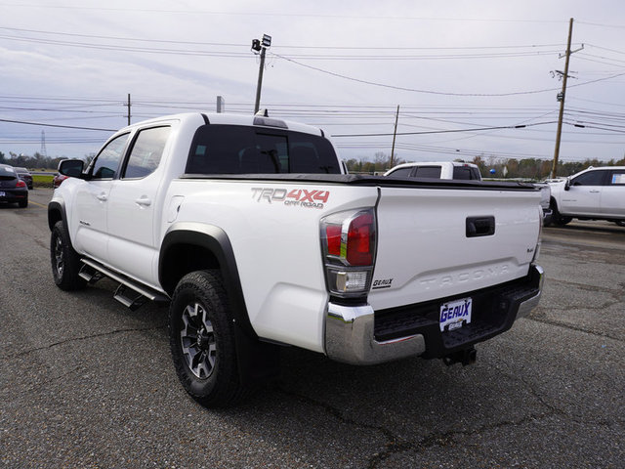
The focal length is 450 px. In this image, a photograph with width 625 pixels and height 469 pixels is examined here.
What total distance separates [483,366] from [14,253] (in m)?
7.75

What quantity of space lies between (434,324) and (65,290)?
462cm

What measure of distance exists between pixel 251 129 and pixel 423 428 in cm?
259

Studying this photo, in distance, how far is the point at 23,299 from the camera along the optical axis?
500 cm

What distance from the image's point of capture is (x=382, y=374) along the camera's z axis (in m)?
3.35

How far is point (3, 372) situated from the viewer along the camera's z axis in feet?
10.5

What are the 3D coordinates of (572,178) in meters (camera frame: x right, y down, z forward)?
(8.10, -1.75, 14.09)

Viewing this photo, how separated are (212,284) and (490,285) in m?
1.73

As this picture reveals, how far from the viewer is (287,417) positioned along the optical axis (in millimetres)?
2725

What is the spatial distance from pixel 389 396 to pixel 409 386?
229 mm

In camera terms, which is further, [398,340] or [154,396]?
[154,396]

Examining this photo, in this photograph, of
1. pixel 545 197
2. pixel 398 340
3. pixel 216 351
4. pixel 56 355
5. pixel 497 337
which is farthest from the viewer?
pixel 545 197

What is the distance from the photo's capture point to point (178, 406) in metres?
2.82

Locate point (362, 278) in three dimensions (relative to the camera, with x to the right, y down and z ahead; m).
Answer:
(0.23, 0.21, 2.11)

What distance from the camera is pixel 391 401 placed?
9.71 ft

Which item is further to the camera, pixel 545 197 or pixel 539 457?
pixel 545 197

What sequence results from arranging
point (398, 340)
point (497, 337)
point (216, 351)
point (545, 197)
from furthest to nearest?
point (545, 197) > point (497, 337) > point (216, 351) > point (398, 340)

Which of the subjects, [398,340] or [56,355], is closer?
[398,340]

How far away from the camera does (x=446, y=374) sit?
339 centimetres

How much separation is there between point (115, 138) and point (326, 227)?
11.0 feet

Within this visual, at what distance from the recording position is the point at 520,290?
310 centimetres

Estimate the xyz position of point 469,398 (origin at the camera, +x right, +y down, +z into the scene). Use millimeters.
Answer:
(1053, 1099, 3041)

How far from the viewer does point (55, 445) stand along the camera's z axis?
2.40m
